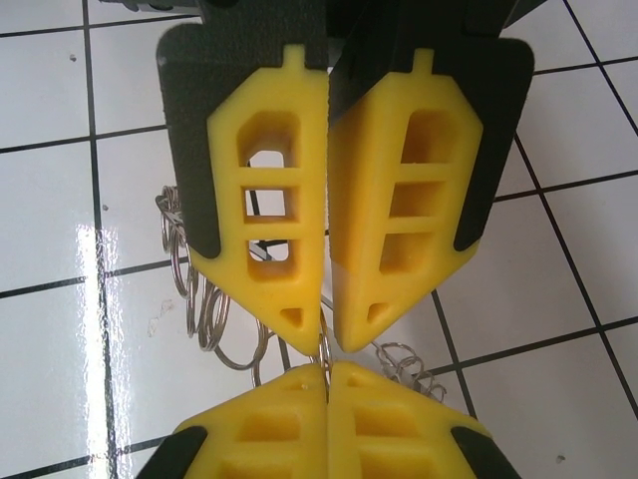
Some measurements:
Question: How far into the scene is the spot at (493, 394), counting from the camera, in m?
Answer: Estimated at 0.233 meters.

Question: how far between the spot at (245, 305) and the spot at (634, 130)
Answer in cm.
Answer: Best guess: 36.1 centimeters.

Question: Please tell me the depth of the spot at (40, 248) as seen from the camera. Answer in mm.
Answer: 241 millimeters.

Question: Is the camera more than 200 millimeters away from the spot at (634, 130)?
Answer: Yes.

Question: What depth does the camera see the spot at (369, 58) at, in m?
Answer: Roughly 0.071 meters from the viewpoint.

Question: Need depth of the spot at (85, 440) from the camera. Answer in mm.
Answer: I'd say 210 millimeters.

